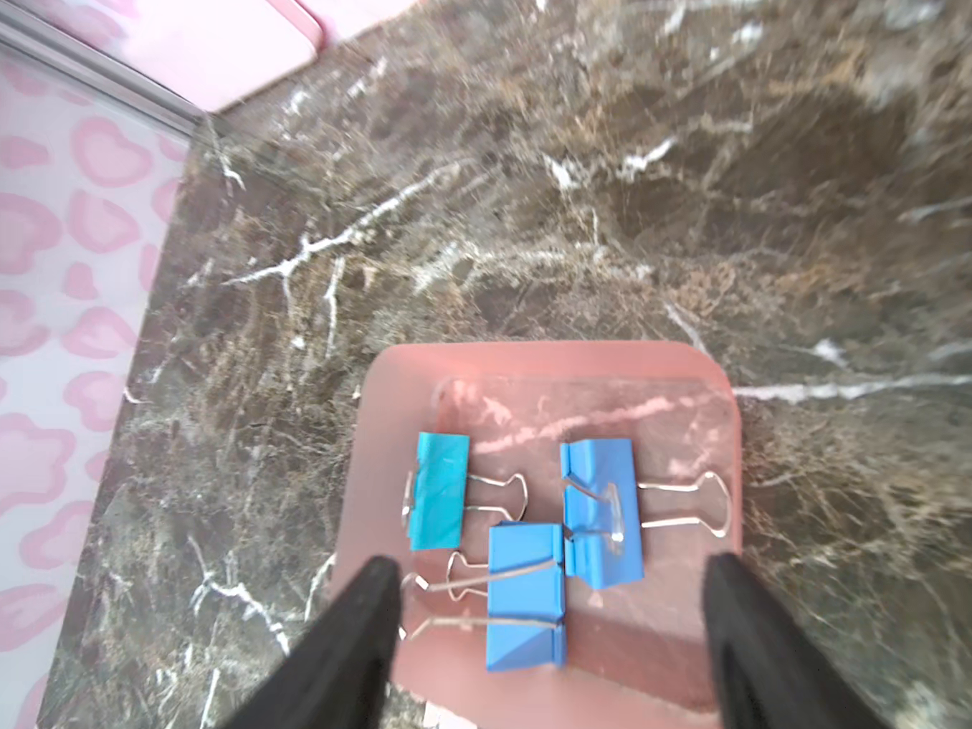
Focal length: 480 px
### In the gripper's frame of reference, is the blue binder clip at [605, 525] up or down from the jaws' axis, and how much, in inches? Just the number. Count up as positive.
-2.8

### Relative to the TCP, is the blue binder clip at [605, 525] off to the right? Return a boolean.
true

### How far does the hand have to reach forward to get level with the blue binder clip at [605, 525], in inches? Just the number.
2.9

